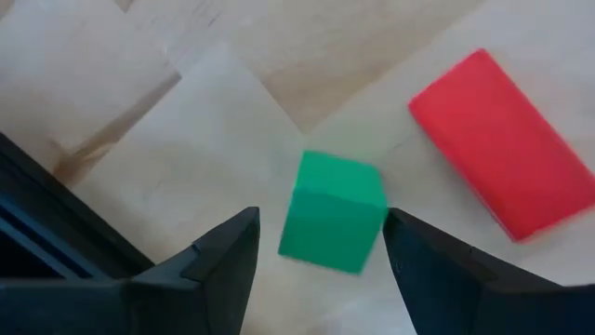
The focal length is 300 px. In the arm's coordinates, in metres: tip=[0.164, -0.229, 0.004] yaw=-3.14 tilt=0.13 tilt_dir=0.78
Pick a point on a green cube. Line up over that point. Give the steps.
Green cube: at (333, 212)
Going straight down, the gripper lands at: (327, 223)
Gap right in the picture: about 0.001 m
Gap up in the picture: about 0.010 m
Picture right, in the arm's axes = (cos(yaw), sin(yaw)) = (cos(-3.14), sin(-3.14)) = (-1.000, -0.002)
Picture up, in the arm's axes = (-sin(yaw), cos(yaw)) = (0.002, -1.000)
Move = gap right * picture right + gap up * picture up = 0.001 * (-1.000, -0.002) + 0.010 * (0.002, -1.000) = (-0.001, -0.010) m
New position = tip + move = (0.164, -0.229) + (-0.001, -0.010) = (0.163, -0.239) m
Length of the move = sqrt((-0.001)^2 + (-0.010)^2) = 0.010 m
Lined up to begin with (within 0.02 m)? 0.010 < 0.02, so yes
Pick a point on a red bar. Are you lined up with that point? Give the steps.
Red bar: at (502, 144)
Going straight down, the gripper lands at: (327, 223)
Gap right in the picture: about 0.056 m
Gap up in the picture: about 0.030 m
Picture right, in the arm's axes = (cos(yaw), sin(yaw)) = (cos(-3.14), sin(-3.14)) = (-1.000, -0.002)
Picture up, in the arm's axes = (-sin(yaw), cos(yaw)) = (0.002, -1.000)
Move = gap right * picture right + gap up * picture up = 0.056 * (-1.000, -0.002) + 0.030 * (0.002, -1.000) = (-0.056, -0.030) m
New position = tip + move = (0.164, -0.229) + (-0.056, -0.030) = (0.108, -0.259) m
Length of the move = sqrt((-0.056)^2 + (-0.030)^2) = 0.064 m
Lined up (within 0.02 m)? 0.064 >= 0.02, so no
